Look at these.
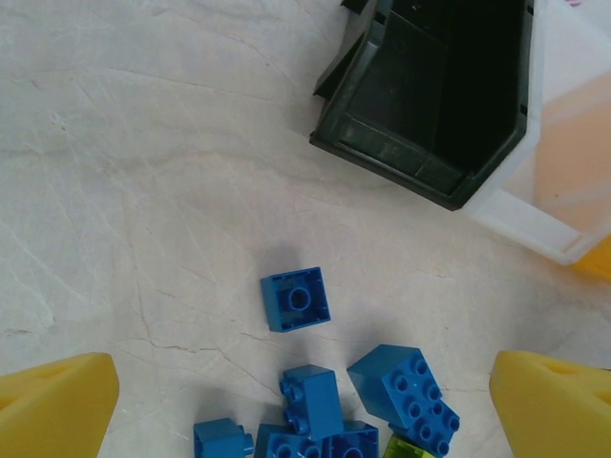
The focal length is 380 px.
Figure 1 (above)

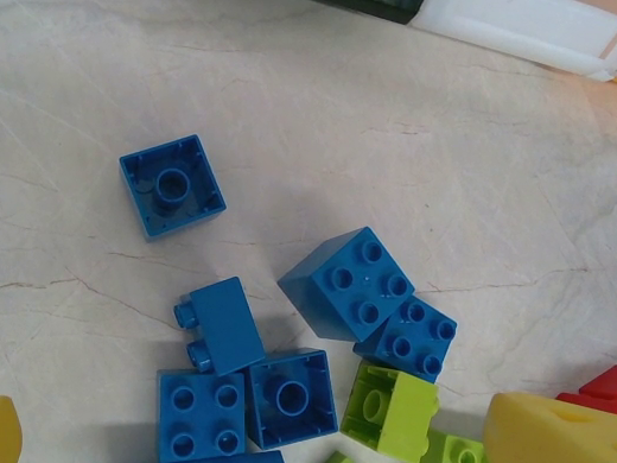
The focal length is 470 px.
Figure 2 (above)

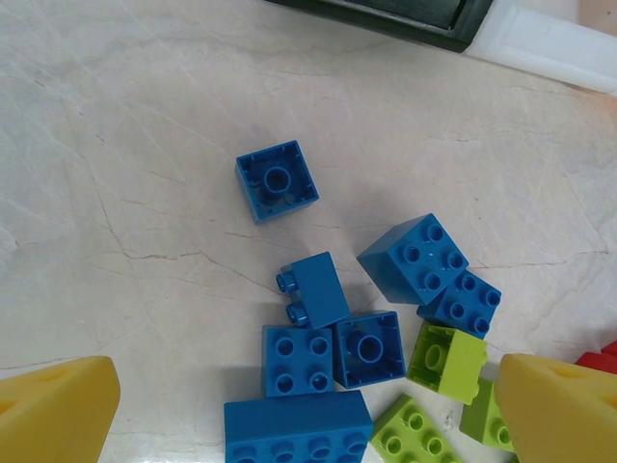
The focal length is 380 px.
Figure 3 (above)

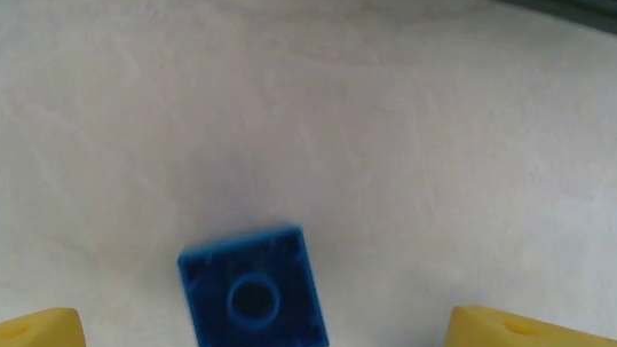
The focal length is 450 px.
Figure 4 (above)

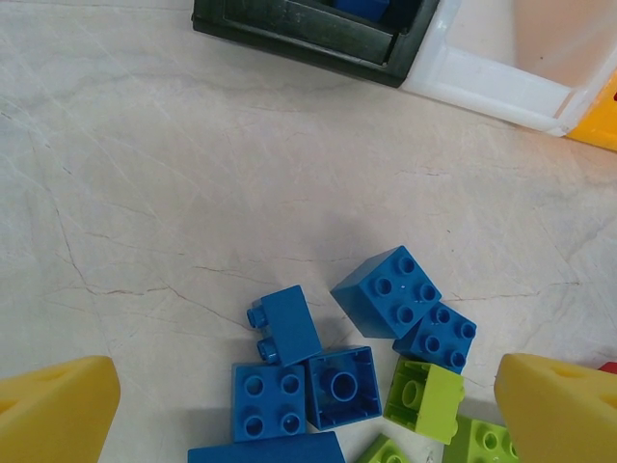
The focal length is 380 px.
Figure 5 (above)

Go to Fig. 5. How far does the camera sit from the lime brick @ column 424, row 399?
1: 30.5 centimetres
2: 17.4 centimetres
2

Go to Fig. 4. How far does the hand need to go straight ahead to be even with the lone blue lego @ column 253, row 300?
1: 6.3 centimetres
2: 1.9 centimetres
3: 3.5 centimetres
2

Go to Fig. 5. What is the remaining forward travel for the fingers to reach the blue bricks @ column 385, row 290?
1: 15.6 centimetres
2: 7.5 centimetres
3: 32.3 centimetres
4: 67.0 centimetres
2

